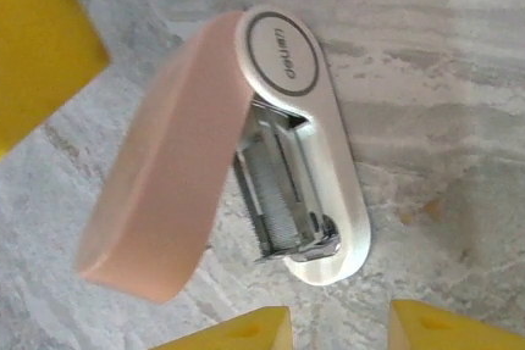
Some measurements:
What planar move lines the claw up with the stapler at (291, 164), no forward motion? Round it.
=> left by 1 cm, up by 2 cm
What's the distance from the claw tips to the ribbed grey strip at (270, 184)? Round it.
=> 4 cm
